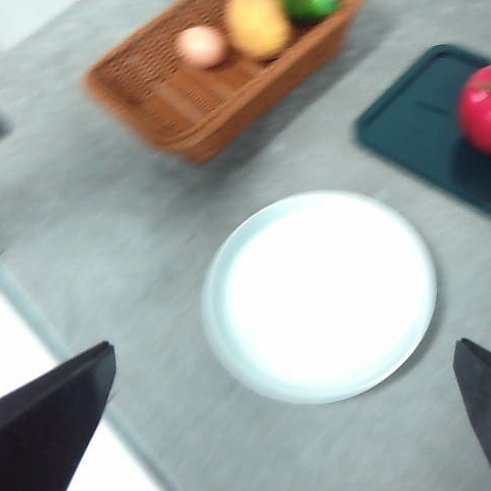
Operator: camera fixed. does the white plate at <320, 285> move left or right to get centred horizontally?
Robot: Left.
Operator: Quick check: is the white plate at <320, 285> less than 6 in wide? Yes or no?
Robot: No.
